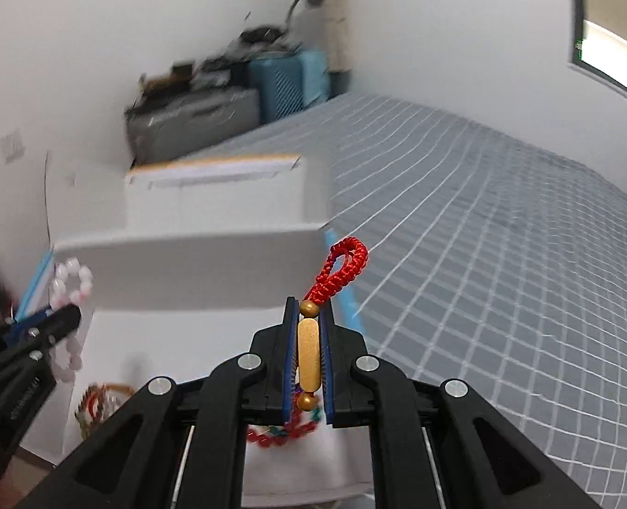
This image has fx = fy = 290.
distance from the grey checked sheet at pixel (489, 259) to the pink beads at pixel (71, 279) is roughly 56.3 cm
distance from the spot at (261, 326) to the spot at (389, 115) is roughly 94.5 cm
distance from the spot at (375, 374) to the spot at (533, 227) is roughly 68.0 cm
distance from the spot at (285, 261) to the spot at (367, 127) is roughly 77.4 cm
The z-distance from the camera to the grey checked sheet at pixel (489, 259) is 43.8 cm.
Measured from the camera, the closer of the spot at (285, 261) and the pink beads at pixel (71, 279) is the pink beads at pixel (71, 279).
